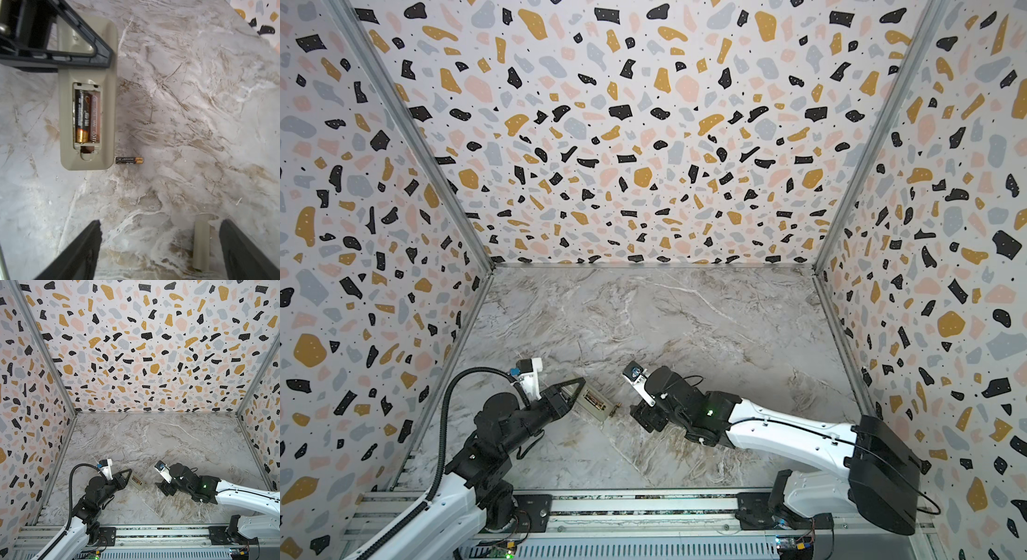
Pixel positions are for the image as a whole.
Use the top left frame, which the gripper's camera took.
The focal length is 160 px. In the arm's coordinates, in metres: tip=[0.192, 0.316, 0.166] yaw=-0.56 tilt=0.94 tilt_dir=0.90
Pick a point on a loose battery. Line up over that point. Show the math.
Loose battery: at (129, 160)
Spot straight below the gripper: (142, 224)
Offset right in the image: about -0.027 m
Offset up in the image: about 0.086 m
Image right, in the arm's axes = (cos(yaw), sin(yaw)) = (cos(-0.56), sin(-0.56)) = (0.847, -0.531)
Image up, in the arm's axes = (-sin(yaw), cos(yaw)) = (0.531, 0.847)
Move = offset right * image right + offset up * image up = -0.027 * (0.847, -0.531) + 0.086 * (0.531, 0.847) = (0.023, 0.087) m
Target = tip + move = (0.192, 0.316) + (0.023, 0.087) = (0.215, 0.403) m
Length of the move = sqrt(0.023^2 + 0.087^2) = 0.090 m
Already lined up (within 0.02 m)? 0.090 >= 0.02, so no
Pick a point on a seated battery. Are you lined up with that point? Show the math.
Seated battery: at (82, 116)
Spot straight below the gripper: (142, 224)
Offset right in the image: about -0.068 m
Offset up in the image: about 0.084 m
Image right, in the arm's axes = (cos(yaw), sin(yaw)) = (cos(-0.56), sin(-0.56)) = (0.847, -0.531)
Image up, in the arm's axes = (-sin(yaw), cos(yaw)) = (0.531, 0.847)
Move = offset right * image right + offset up * image up = -0.068 * (0.847, -0.531) + 0.084 * (0.531, 0.847) = (-0.013, 0.107) m
Target = tip + move = (0.192, 0.316) + (-0.013, 0.107) = (0.179, 0.423) m
Length of the move = sqrt((-0.013)^2 + 0.107^2) = 0.108 m
Lined up (within 0.02 m)? 0.108 >= 0.02, so no
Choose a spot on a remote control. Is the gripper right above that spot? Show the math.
Remote control: at (86, 80)
Spot straight below the gripper: (142, 224)
Offset right in the image: about -0.064 m
Offset up in the image: about 0.106 m
Image right, in the arm's axes = (cos(yaw), sin(yaw)) = (cos(-0.56), sin(-0.56)) = (0.847, -0.531)
Image up, in the arm's axes = (-sin(yaw), cos(yaw)) = (0.531, 0.847)
Move = offset right * image right + offset up * image up = -0.064 * (0.847, -0.531) + 0.106 * (0.531, 0.847) = (0.002, 0.124) m
Target = tip + move = (0.192, 0.316) + (0.002, 0.124) = (0.194, 0.440) m
Length of the move = sqrt(0.002^2 + 0.124^2) = 0.124 m
Lined up (within 0.02 m)? 0.124 >= 0.02, so no
